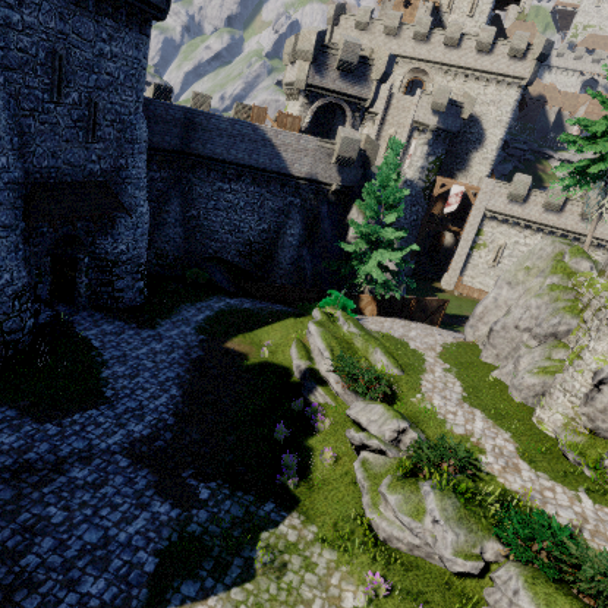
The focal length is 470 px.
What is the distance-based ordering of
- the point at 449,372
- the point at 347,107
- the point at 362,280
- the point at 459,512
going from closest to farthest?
1. the point at 459,512
2. the point at 449,372
3. the point at 362,280
4. the point at 347,107

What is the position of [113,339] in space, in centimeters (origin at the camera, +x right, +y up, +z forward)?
(-891, -164, 2102)

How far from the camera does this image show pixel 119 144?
21994 millimetres

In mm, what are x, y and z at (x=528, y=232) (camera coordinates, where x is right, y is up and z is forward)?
(20231, 6527, 45108)

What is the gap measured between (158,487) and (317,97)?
29.5 m

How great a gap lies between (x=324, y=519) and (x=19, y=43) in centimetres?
1850

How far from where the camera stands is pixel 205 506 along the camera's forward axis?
13014 millimetres

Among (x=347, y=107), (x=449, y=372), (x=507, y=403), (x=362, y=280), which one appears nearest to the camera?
(x=507, y=403)

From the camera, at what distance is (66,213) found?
61.8 feet

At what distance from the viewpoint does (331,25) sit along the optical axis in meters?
49.8

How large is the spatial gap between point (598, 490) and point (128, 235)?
71.4ft

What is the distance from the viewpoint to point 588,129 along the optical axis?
84.8 ft

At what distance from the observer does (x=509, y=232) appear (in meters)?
45.5

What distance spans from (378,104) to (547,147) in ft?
137

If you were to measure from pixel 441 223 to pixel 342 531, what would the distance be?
44.2 m

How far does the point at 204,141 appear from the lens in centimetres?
2914

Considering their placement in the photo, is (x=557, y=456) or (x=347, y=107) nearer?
(x=557, y=456)

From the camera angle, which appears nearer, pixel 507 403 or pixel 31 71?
pixel 31 71

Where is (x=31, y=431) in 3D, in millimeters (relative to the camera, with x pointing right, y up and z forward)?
(-8803, -4107, 14274)

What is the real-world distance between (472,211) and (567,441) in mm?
32195

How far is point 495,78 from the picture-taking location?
157ft

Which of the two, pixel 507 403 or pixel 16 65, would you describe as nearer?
pixel 16 65

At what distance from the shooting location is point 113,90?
20492mm
